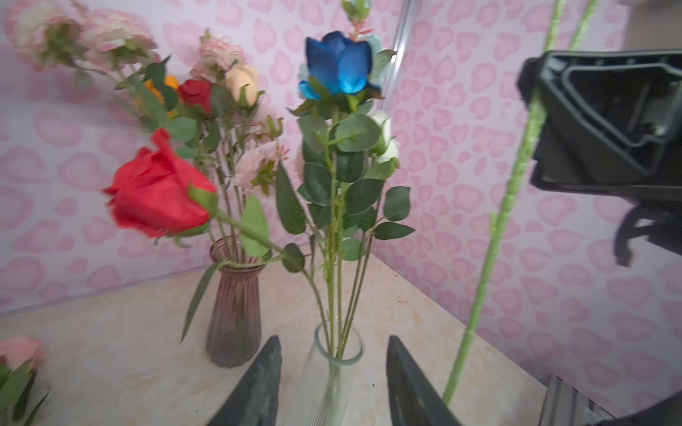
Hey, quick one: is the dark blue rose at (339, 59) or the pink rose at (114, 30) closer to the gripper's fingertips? dark blue rose
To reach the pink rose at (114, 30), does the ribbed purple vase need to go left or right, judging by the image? left
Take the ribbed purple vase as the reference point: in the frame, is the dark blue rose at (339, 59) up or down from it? up
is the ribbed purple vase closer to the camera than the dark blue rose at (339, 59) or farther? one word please farther
